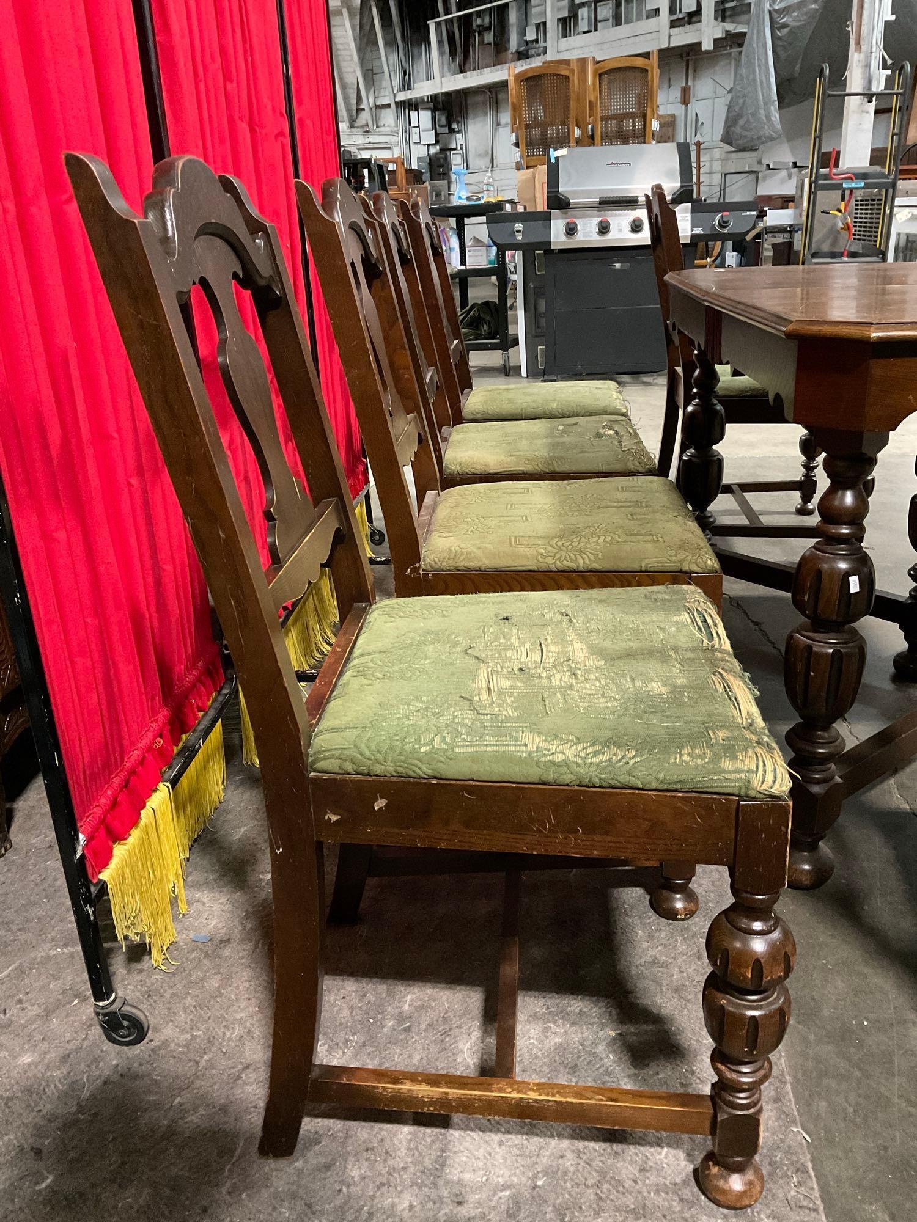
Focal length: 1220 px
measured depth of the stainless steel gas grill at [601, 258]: 16 feet
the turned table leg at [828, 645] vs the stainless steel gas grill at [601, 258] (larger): The stainless steel gas grill
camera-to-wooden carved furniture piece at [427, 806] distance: 4 feet
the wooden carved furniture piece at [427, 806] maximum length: 4 feet
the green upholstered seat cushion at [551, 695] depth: 4 feet
